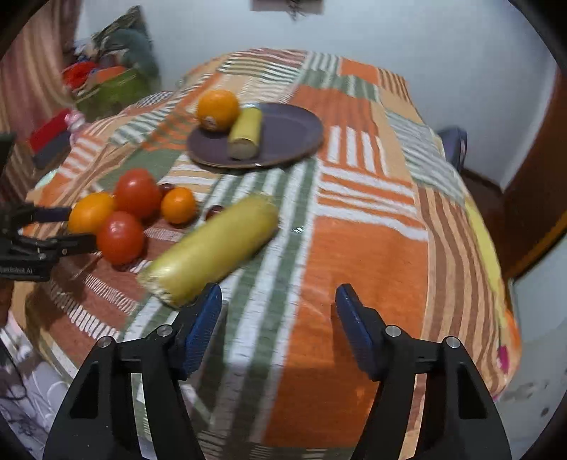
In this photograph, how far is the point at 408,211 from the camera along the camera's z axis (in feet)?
0.674

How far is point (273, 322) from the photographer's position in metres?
0.126

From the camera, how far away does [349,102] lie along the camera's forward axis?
38.6 centimetres

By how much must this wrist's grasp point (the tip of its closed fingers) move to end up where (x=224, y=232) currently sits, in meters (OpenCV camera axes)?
(-0.037, -0.038, 0.017)

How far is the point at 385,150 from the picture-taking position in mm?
274

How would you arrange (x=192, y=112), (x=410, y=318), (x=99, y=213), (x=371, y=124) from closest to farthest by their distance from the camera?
(x=410, y=318), (x=99, y=213), (x=371, y=124), (x=192, y=112)

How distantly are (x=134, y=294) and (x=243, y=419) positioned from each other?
11.6 cm

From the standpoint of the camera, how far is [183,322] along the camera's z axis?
0.080 m

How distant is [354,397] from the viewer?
100mm

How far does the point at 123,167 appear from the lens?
0.263 m

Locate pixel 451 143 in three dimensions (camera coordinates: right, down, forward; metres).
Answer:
(1.077, -0.564, 0.942)

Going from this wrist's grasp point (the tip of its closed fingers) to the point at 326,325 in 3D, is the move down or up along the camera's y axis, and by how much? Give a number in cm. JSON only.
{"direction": "down", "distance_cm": 2.1}

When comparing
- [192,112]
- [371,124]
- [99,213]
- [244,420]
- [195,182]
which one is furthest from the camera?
[192,112]

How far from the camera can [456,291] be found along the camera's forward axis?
0.481 ft

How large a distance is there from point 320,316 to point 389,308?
58 millimetres

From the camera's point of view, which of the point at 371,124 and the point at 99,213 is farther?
the point at 371,124

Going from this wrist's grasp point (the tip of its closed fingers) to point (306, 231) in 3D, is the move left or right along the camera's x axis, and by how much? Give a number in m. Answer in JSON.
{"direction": "right", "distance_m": 0.023}

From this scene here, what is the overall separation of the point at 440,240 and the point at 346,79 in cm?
48.1

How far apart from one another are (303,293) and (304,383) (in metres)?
0.059

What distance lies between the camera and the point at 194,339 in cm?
7.4

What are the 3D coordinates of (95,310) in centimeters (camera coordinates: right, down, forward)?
(-14.2, 5.9, 12.0)

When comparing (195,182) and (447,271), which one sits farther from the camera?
(195,182)

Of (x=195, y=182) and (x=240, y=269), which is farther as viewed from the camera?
(x=195, y=182)

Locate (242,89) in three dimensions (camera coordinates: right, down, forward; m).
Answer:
(-0.077, -0.324, 0.408)

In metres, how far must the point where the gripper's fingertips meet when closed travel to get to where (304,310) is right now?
0.021

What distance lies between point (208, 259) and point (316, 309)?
77 millimetres

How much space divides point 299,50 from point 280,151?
549 millimetres
